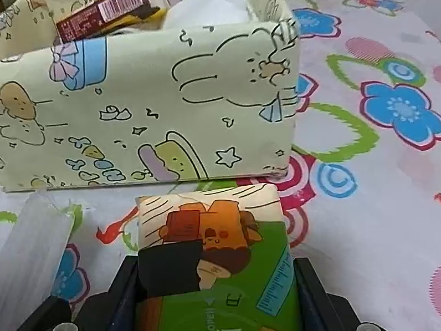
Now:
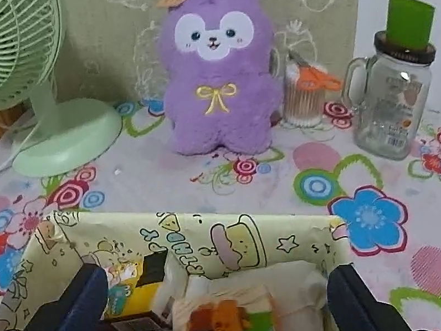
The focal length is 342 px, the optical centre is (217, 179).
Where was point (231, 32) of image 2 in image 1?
out of view
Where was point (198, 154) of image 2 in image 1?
hidden
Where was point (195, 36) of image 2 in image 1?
out of view
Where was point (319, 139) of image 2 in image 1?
out of view
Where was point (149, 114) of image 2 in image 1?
out of view
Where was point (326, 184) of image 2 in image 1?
hidden
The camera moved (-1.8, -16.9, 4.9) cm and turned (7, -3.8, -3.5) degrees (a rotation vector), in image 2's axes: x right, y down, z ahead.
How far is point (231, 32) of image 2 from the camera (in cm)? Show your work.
In image 1: out of view, so can't triangulate
Estimated depth ≈ 36.2 cm
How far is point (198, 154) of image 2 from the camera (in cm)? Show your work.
In image 1: hidden, so can't triangulate
Estimated depth ≈ 41.3 cm
